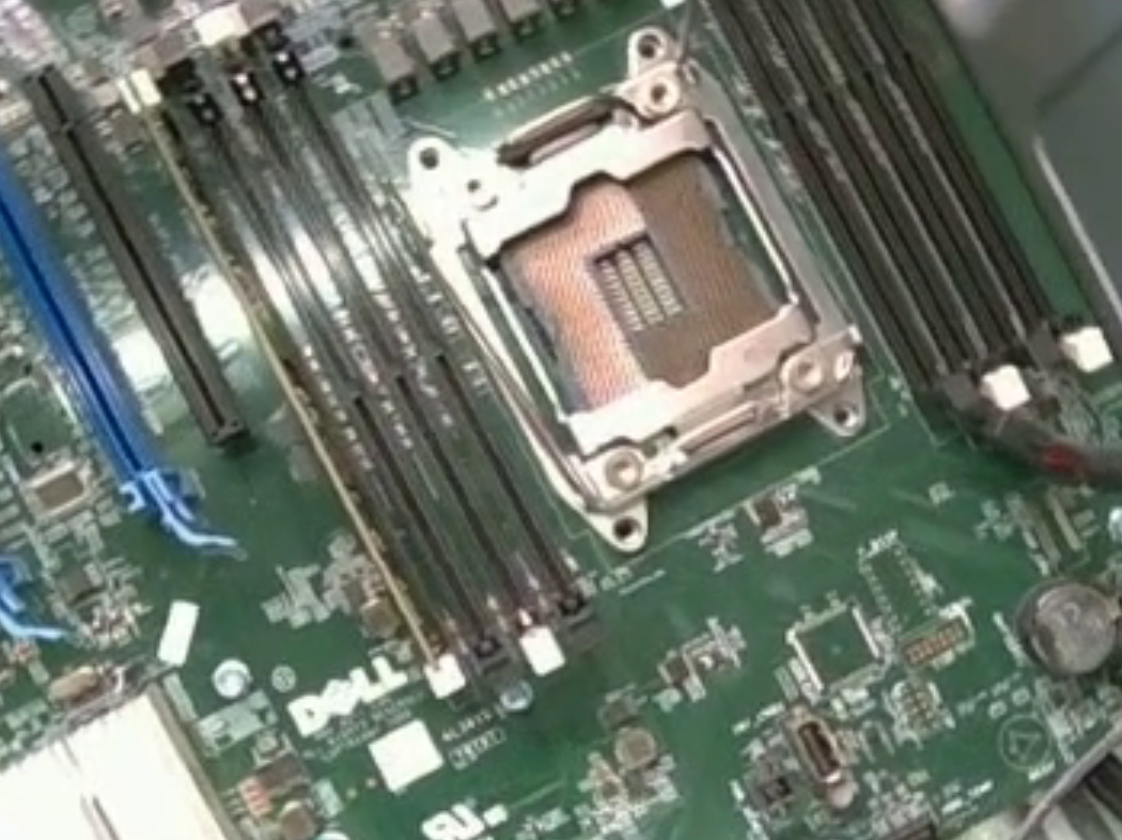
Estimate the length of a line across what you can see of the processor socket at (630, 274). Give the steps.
True size: about 8.4 cm
Edge pixels: (547, 120), (725, 451)
Apparent size = sqrt((725 - 547)^2 + (451 - 120)^2) = 376 px
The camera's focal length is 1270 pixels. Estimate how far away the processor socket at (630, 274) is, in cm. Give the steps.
Depth = focal length * true size / apparent size = 1270 * 8.4 / 376 = 28.4 cm
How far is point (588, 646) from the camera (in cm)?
26.7
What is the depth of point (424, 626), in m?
0.279
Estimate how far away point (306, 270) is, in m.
0.282
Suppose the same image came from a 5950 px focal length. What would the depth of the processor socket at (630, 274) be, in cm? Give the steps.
Depth = focal length * true size / apparent size = 5950 * 8.4 / 376 = 132.9 cm
